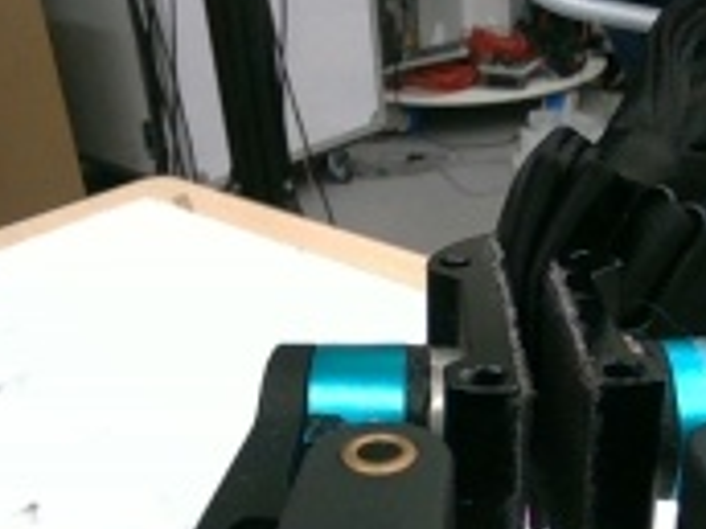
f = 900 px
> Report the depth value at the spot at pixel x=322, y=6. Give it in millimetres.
2481 mm
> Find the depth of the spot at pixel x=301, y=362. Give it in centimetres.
9.1 cm
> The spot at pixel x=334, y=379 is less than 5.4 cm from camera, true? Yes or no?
no
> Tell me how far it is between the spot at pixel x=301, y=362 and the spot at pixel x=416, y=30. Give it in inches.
127.7 in
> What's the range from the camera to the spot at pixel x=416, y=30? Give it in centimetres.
321.2 cm
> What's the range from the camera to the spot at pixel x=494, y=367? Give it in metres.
0.087 m
